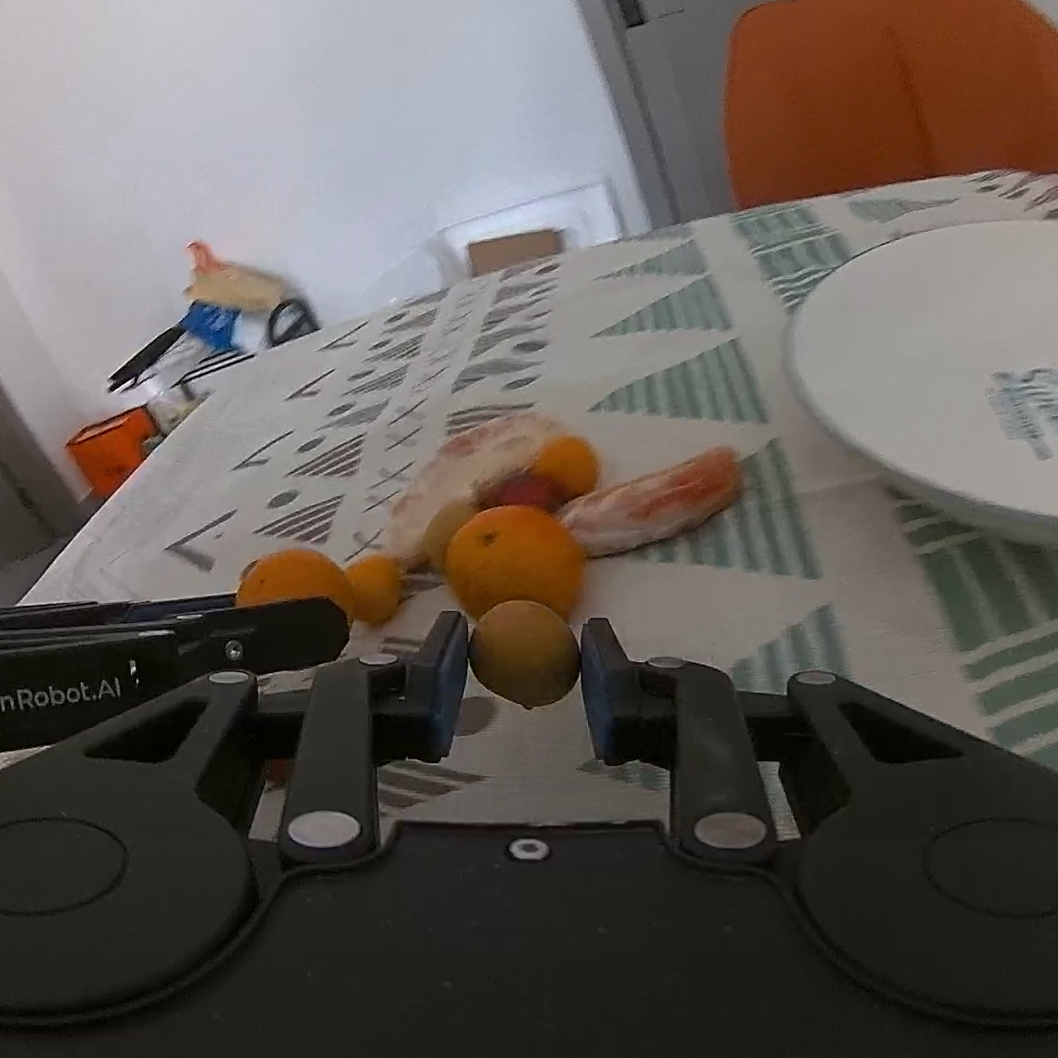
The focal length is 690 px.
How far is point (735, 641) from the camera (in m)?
0.18
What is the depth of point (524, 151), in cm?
159.8
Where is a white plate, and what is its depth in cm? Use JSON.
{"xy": [1052, 382], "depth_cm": 20.7}
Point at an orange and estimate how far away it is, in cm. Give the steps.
Location: (511, 554)
Edges: (445, 561), (584, 561)
Span in the image = 584 - 445 = 139 px
True span: about 4.3 cm
Depth = focal length * true span / span in the image = 690 * 4.3 / 139 = 21.3 cm
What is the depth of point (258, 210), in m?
1.78
